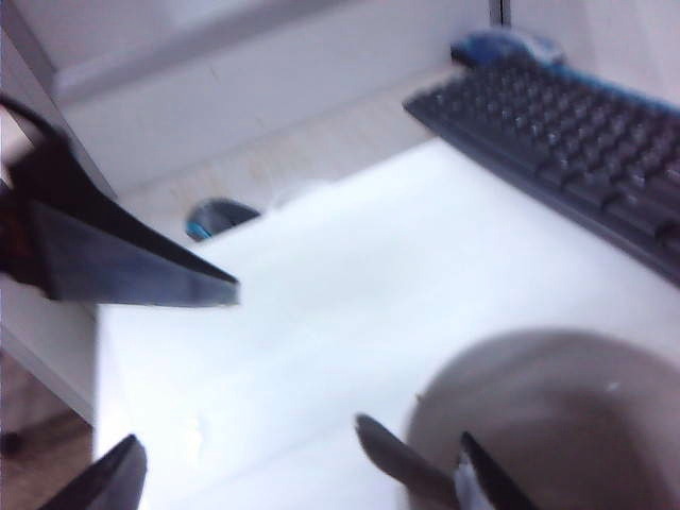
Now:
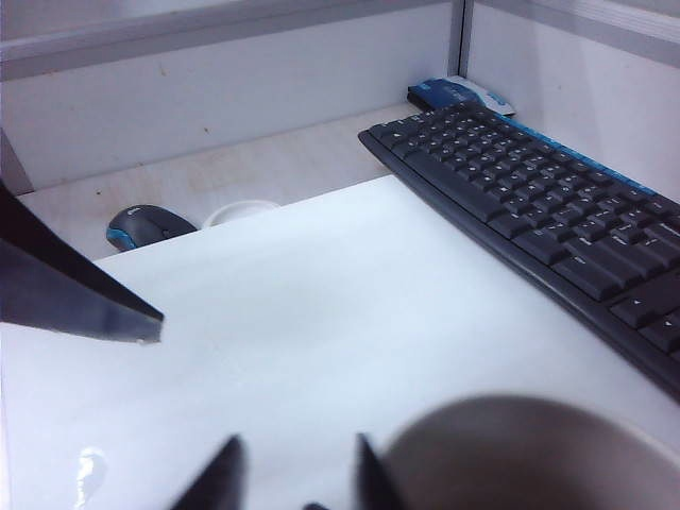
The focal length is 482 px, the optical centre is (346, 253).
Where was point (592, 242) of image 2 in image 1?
[645, 178]
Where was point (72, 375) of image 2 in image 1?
[173, 351]
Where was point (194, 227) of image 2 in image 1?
[259, 213]
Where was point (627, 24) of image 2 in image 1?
out of view
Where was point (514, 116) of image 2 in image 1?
[563, 57]
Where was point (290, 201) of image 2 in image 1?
[344, 176]
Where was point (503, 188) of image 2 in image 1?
[551, 136]
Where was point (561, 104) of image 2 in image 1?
[611, 39]
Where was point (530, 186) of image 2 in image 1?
[580, 129]
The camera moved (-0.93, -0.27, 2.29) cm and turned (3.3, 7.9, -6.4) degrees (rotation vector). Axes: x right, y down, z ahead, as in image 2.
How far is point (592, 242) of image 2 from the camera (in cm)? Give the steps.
Same point in image 1: (645, 178)
Lens distortion: small
Without the rotation = (645, 178) rotated by (-3.3, -7.9, 6.4) degrees = (563, 238)
Shift in x = 563 - 592 = -29 px
Pixels from centre = 563 - 346 = 217 px
Depth = (focal length × move right - pixels from centre × move ahead) / shift = (482 × (-0.93) - 217 × 2.29) / (-29) = (-448.26 - 496.93) / (-29) = -945.19 / (-29) = 32.6 cm
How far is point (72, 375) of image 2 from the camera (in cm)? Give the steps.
Same point in image 1: (173, 351)
Lens distortion: small
Without the rotation = (173, 351) rotated by (-3.3, -7.9, 6.4) degrees = (78, 362)
Shift in y = 362 - 375 = -13 px
Pixels from centre = 362 - 253 = 109 px
Depth = (focal length × move down - pixels from centre × move ahead) / shift = (482 × (-0.27) - 109 × 2.29) / (-13) = (-130.14 - 249.61) / (-13) = -379.75 / (-13) = 29.2 cm
